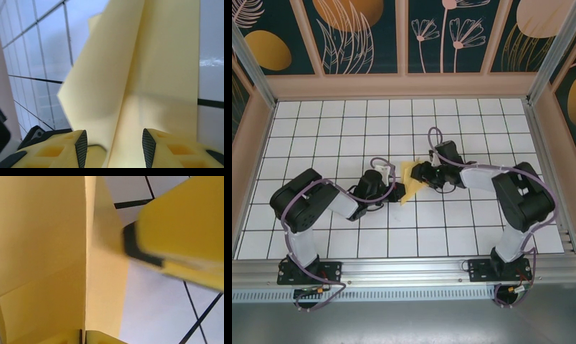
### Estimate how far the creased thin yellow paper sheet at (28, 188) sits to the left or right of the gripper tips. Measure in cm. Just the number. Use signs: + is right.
-2.5

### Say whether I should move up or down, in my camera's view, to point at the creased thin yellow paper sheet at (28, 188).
up

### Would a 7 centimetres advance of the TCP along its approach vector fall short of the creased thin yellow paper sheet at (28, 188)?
No

